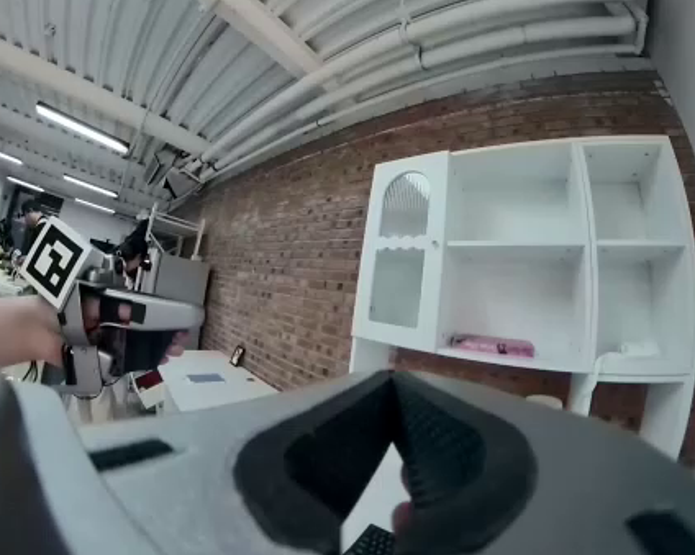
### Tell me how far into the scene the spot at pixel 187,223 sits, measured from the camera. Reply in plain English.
285.4 cm.

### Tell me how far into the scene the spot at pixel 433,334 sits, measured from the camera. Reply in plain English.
66.5 cm.

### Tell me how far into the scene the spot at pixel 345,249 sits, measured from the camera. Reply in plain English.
136.9 cm.

